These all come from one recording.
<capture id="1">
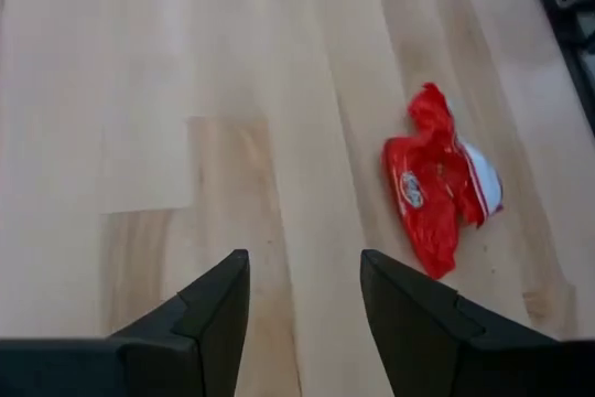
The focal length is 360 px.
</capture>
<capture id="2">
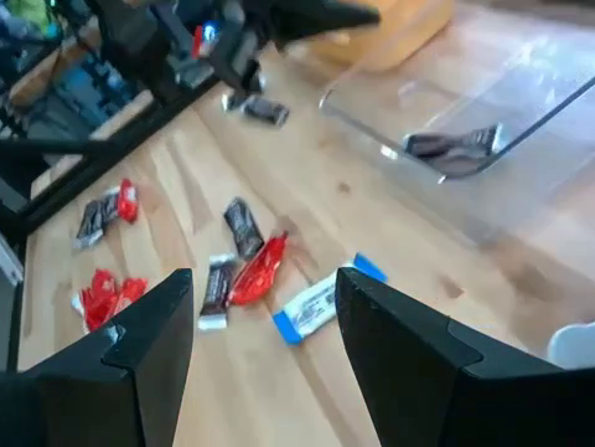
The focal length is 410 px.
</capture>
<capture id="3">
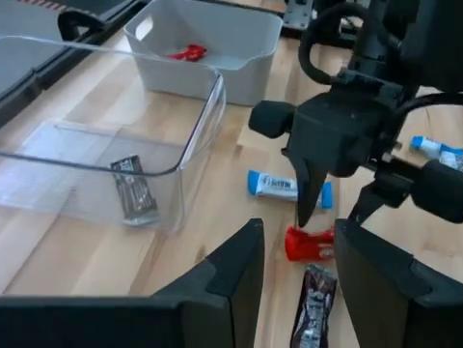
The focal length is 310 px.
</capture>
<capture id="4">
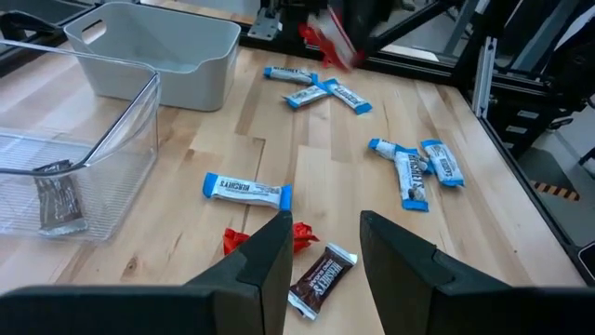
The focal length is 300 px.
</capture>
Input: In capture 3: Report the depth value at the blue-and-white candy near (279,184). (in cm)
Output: ~34.1 cm
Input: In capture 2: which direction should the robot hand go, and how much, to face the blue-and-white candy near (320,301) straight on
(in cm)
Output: Right 5.5 cm and down 12.0 cm
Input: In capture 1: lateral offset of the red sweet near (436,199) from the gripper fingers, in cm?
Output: Right 7.3 cm
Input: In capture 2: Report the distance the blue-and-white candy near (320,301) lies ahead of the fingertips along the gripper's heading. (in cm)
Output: ~18.8 cm
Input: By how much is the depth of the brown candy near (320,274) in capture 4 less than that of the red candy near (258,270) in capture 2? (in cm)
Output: 11.3 cm
